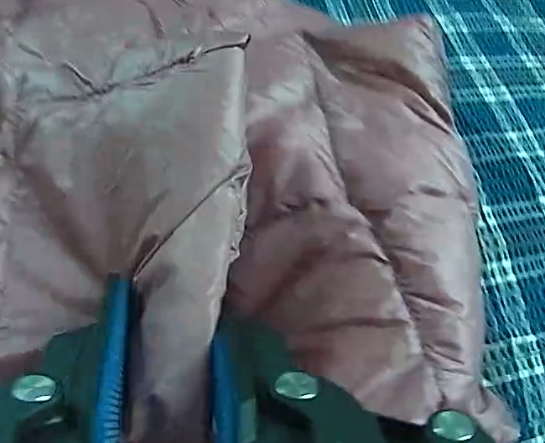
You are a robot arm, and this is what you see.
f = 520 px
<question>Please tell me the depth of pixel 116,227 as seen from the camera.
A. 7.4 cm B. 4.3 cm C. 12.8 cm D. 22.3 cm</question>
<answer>C</answer>
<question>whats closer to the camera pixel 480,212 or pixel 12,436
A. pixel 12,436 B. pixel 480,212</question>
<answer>A</answer>
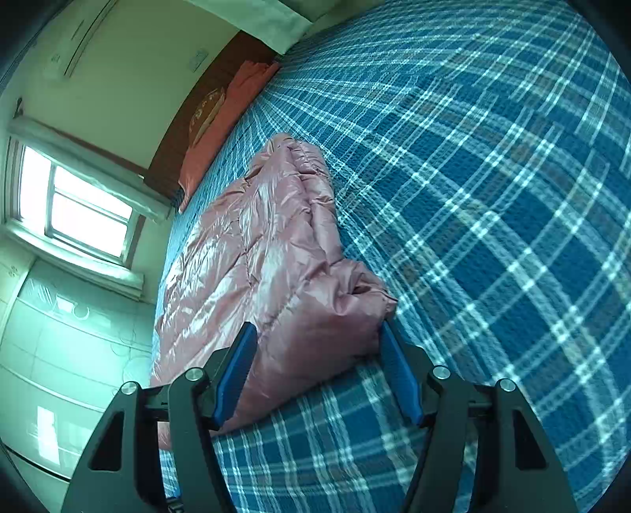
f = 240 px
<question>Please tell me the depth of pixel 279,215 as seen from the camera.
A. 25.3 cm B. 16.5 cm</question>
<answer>B</answer>
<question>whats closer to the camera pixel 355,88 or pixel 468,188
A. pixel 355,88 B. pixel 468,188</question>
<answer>B</answer>
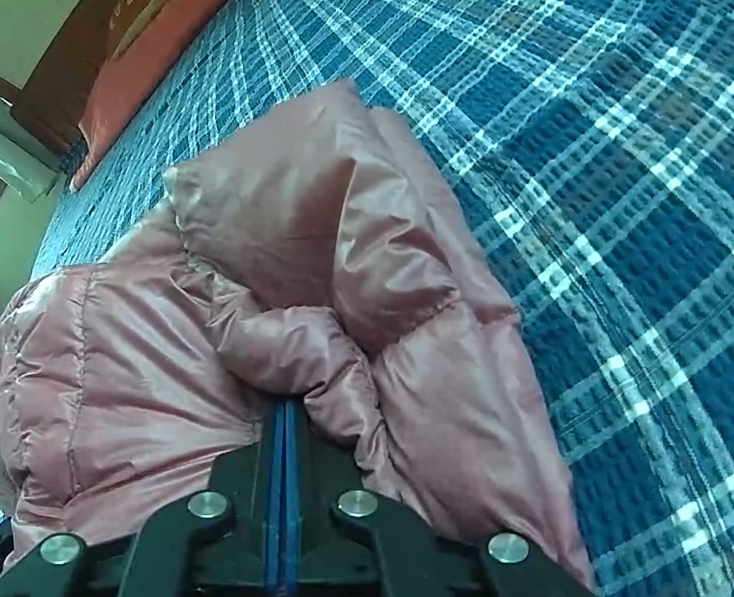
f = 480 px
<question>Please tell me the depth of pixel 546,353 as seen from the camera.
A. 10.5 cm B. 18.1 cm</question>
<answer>A</answer>
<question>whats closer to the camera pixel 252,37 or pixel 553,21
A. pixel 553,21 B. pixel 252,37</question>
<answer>A</answer>
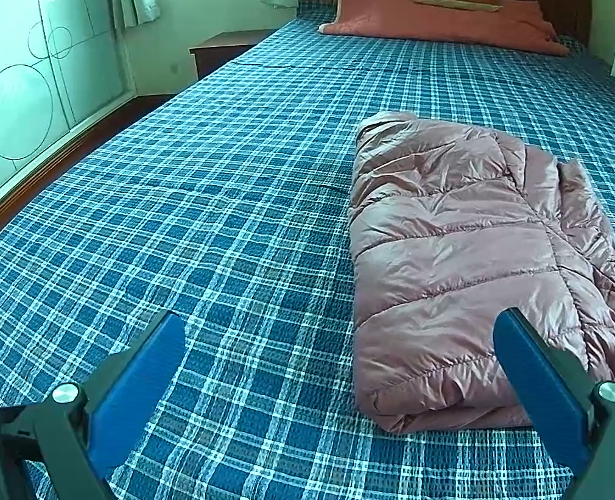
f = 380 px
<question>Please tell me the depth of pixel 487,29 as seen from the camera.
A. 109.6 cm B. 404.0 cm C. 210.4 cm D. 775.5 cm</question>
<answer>A</answer>
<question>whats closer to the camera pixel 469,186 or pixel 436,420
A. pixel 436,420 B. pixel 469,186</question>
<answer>A</answer>
